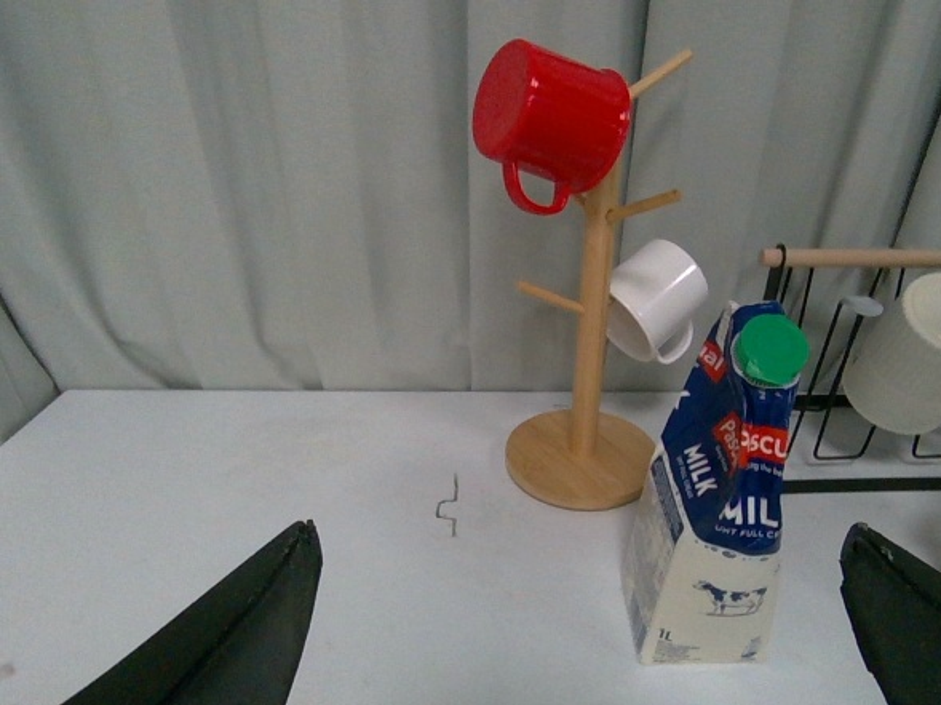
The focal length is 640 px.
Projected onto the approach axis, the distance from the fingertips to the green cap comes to six inches.
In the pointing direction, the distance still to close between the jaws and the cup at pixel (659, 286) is fourteen inches.
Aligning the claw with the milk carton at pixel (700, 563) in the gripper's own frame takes three inches to the right and six inches down.
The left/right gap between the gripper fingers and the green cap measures four inches to the right.
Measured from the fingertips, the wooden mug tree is sixteen inches away.
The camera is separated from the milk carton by twelve inches.
